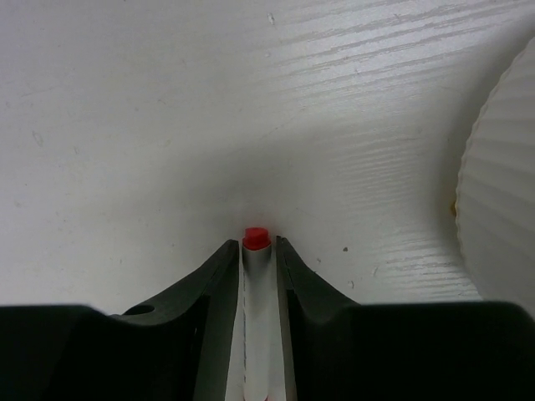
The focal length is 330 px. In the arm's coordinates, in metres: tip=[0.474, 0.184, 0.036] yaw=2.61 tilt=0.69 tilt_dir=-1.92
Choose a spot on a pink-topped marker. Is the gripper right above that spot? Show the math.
Pink-topped marker: pixel (255, 250)
Going straight down, the gripper lands at: (257, 245)
Offset right in the image ≈ 0.000 m
Offset up in the image ≈ -0.001 m
Image right, in the arm's axes = (cos(yaw), sin(yaw)) = (cos(2.61), sin(2.61)) = (-0.862, 0.507)
Image up, in the arm's axes = (-sin(yaw), cos(yaw)) = (-0.507, -0.862)
Move = offset right × image right + offset up × image up = 0.000 × (-0.862, 0.507) + (-0.001) × (-0.507, -0.862) = (0.001, 0.001) m
Goal = tip + move = (0.474, 0.184) + (0.001, 0.001) = (0.475, 0.185) m
Length of the move = √(0.001² + 0.001²) = 0.001 m
Lined up (within 0.02 m)? 0.001 < 0.02, so yes
